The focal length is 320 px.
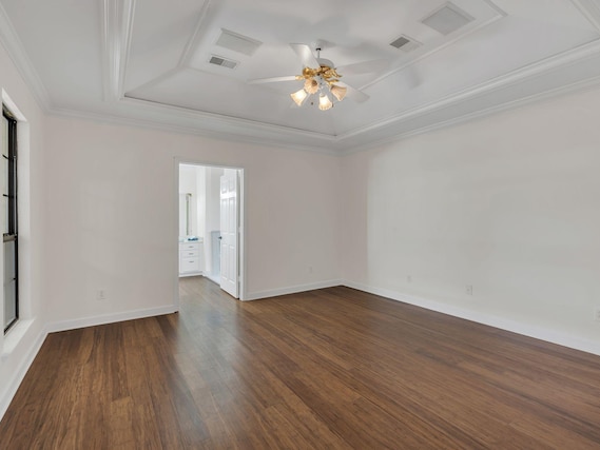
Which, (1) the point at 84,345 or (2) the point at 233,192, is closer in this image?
(1) the point at 84,345

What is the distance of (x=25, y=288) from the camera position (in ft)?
10.2

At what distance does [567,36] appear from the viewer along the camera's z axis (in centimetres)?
258

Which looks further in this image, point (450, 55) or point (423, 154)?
point (423, 154)

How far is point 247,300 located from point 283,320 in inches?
45.8

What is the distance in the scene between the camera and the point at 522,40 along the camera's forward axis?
274 centimetres

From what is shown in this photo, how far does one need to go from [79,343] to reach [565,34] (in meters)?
5.40

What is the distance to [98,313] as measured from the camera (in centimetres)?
415

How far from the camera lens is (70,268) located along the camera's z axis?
4019mm

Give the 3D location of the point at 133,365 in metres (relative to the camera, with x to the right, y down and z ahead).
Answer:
(-1.50, 1.27, 2.99)

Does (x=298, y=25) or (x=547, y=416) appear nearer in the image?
(x=547, y=416)

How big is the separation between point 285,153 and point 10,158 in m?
3.56

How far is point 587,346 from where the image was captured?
3081 mm

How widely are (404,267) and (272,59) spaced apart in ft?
11.5

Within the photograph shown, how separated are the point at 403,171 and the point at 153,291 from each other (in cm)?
405

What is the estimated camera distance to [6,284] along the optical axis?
289 centimetres

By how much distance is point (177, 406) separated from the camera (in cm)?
234

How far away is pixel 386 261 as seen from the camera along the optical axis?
211 inches

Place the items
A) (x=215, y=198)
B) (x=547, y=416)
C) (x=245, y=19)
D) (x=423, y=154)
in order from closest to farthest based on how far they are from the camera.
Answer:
(x=547, y=416) → (x=245, y=19) → (x=423, y=154) → (x=215, y=198)

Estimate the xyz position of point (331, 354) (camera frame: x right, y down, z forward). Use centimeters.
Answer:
(31, 126, 315)

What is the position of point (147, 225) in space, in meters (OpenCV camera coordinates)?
(-2.05, 0.00, 4.46)

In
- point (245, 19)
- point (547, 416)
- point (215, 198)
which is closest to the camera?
point (547, 416)

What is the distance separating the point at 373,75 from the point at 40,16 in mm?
2968
